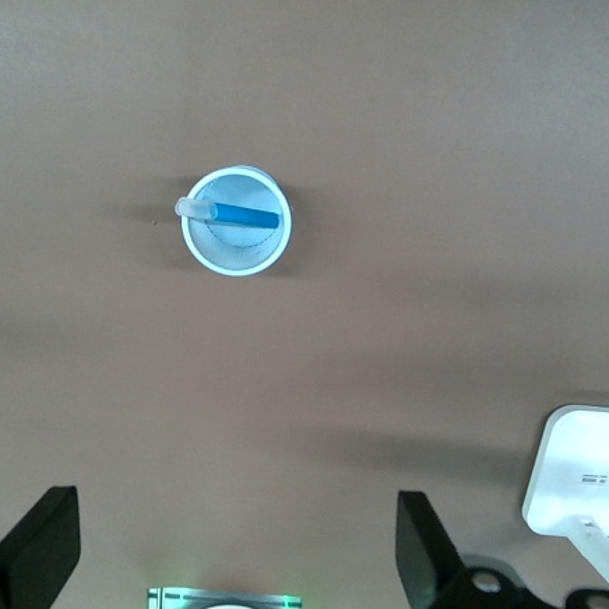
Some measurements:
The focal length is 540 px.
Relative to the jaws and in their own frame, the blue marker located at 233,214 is three centimetres to the left, ten centimetres up and thirty-three centimetres forward.
